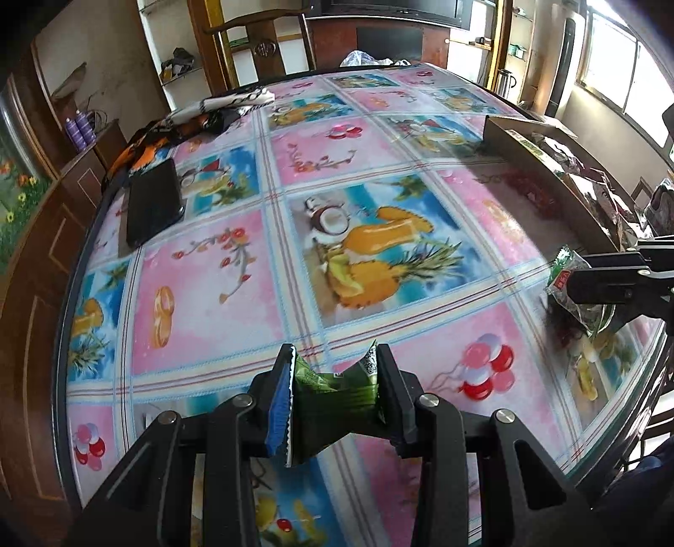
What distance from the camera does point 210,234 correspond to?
20.6 centimetres

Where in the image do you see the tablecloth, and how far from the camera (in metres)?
(211,274), 0.184 metres

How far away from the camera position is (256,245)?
195 mm

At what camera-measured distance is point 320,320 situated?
0.159m

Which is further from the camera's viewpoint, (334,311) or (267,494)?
(334,311)

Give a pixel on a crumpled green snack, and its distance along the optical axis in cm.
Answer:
(337,396), 9.2 cm

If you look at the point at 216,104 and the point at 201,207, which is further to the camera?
the point at 216,104

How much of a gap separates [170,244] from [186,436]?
19.9 centimetres

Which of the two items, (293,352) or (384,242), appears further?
(384,242)

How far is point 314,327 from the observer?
15.7 centimetres

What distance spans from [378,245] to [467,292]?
0.238 feet

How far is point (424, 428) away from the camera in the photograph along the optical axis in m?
0.068

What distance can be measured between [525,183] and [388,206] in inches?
7.32

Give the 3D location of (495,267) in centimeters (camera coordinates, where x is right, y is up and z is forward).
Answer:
(12.1, 1.2, 17.1)

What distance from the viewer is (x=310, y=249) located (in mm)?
188

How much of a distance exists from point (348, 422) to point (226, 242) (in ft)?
0.555

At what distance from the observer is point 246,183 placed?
0.240m

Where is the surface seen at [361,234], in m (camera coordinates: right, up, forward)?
(0.019, 0.036, 0.193)

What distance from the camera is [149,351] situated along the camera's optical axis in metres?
0.151
